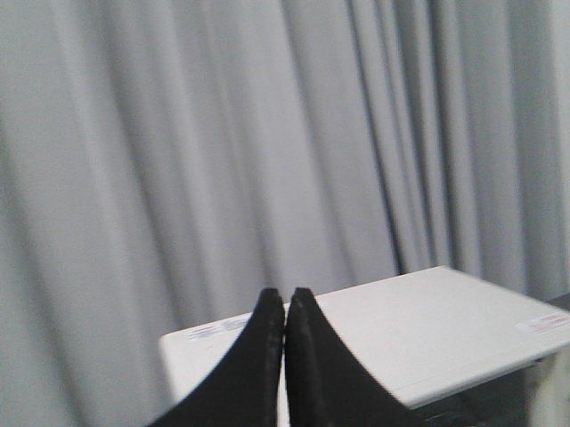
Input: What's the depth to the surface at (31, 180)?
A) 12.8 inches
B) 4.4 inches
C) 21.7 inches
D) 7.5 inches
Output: C) 21.7 inches
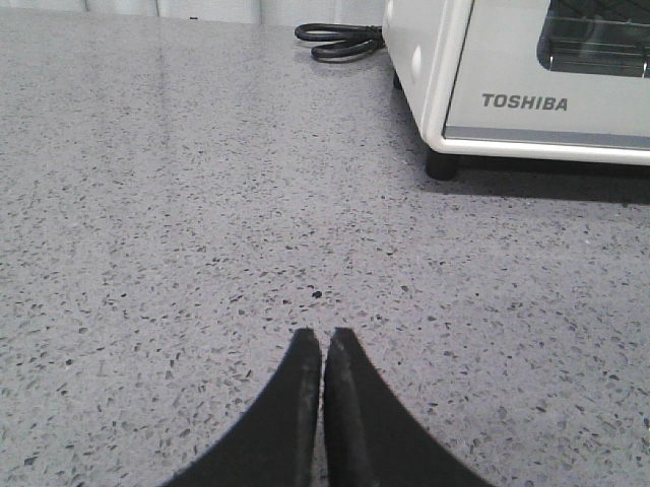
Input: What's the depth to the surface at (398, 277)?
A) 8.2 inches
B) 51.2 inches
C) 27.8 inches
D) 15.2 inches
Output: A) 8.2 inches
